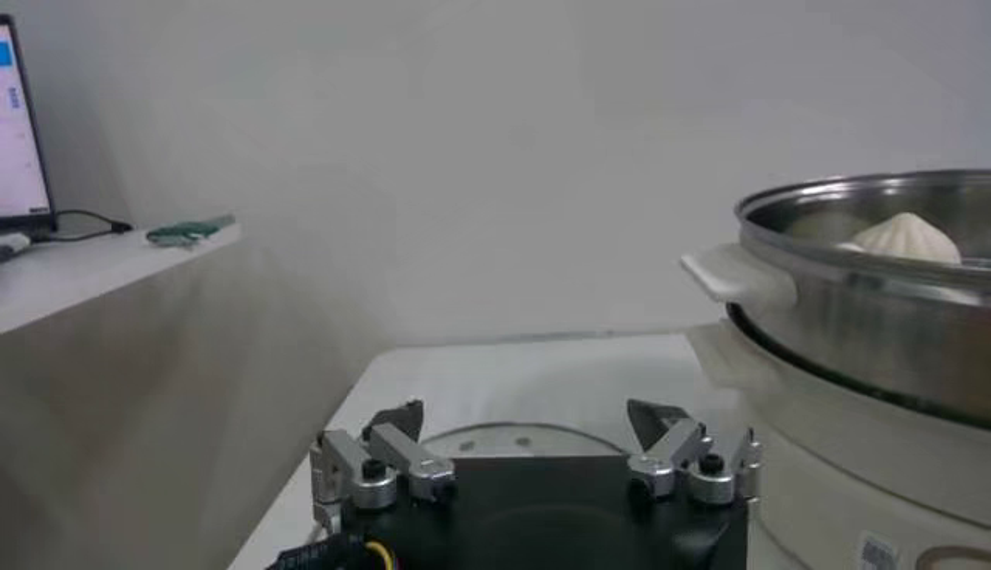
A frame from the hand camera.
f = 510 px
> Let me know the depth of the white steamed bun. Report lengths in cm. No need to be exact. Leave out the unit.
37
